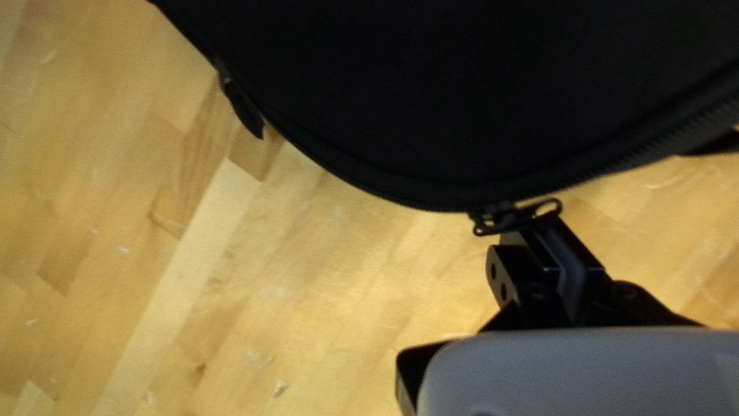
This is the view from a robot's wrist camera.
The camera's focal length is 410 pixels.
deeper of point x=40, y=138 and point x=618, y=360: point x=40, y=138
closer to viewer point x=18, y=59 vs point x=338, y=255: point x=338, y=255
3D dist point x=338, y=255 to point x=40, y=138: 218 millimeters
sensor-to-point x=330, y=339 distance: 234 millimeters
